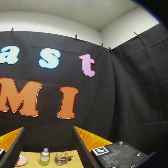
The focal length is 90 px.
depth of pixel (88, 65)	39.3 inches
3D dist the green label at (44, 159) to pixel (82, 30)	91.2 inches
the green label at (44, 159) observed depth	12.8 inches
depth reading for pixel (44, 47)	32.4 inches
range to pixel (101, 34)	81.7 inches
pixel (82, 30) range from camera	69.4 inches
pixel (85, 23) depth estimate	74.8 inches
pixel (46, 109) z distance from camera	25.8 inches
